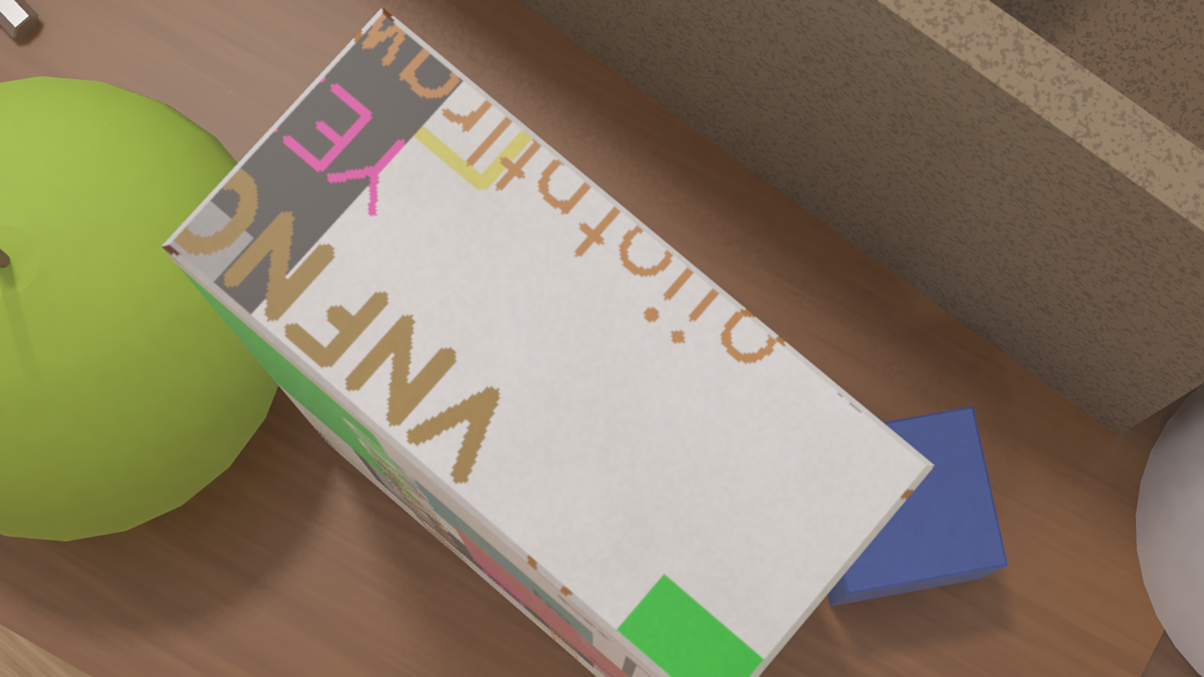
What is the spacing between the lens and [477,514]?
10.04 inches

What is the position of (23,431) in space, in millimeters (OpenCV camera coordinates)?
(-95, 15, 356)

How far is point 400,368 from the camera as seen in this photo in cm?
25.8

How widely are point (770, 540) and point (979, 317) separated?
175mm

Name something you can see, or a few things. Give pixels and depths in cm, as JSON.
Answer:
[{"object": "box", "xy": [539, 371], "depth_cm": 25.8}]

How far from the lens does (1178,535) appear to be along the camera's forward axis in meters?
0.391

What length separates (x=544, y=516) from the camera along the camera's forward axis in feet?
0.836

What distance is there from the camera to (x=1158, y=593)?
412 millimetres

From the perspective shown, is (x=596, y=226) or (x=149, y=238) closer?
(x=596, y=226)

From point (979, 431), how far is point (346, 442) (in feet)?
0.454

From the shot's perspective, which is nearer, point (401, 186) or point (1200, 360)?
point (401, 186)

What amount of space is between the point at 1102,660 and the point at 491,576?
12.4 centimetres

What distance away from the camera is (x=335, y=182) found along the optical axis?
26.2 cm

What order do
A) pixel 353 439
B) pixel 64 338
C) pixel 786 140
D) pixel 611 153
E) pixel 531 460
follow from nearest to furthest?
1. pixel 531 460
2. pixel 353 439
3. pixel 64 338
4. pixel 786 140
5. pixel 611 153

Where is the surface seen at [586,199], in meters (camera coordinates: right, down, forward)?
(-0.002, -0.017, 0.262)

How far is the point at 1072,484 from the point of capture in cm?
42.4

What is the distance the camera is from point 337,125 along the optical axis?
0.865 feet

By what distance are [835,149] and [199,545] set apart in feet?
0.475
